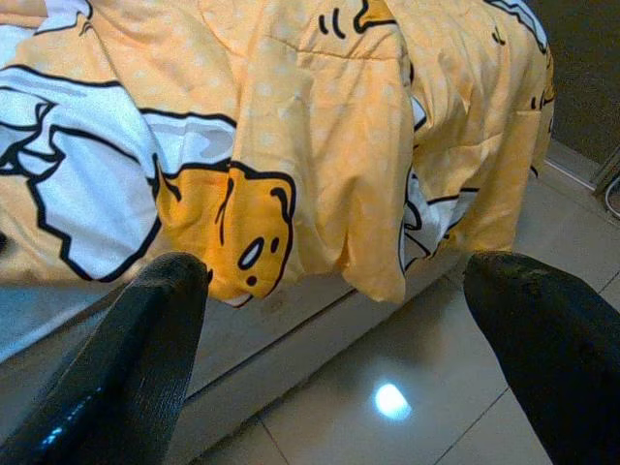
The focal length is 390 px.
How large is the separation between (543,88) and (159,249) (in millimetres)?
536

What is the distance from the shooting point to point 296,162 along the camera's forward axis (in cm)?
33.0

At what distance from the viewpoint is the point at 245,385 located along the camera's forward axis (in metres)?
0.575

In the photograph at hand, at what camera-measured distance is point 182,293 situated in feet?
0.270

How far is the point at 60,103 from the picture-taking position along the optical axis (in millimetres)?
314

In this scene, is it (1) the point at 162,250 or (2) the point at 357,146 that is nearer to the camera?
(1) the point at 162,250

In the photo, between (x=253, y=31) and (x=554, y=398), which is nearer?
(x=554, y=398)

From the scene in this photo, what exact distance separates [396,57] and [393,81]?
2.4 centimetres

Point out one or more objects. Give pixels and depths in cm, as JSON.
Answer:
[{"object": "yellow blanket", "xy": [320, 146], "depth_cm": 35.5}]

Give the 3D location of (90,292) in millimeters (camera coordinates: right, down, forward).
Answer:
(-166, 47, 298)

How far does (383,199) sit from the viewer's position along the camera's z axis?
36.5cm

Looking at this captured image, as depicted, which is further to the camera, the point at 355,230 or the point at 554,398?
the point at 355,230

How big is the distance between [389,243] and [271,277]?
13.2 cm

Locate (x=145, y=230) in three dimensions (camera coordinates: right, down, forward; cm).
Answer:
(-12.3, 0.0, 29.7)

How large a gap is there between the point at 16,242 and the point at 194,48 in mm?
219

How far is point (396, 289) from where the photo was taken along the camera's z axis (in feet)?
1.350

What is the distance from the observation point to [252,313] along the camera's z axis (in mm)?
441

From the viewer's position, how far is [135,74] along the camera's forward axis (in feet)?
1.146
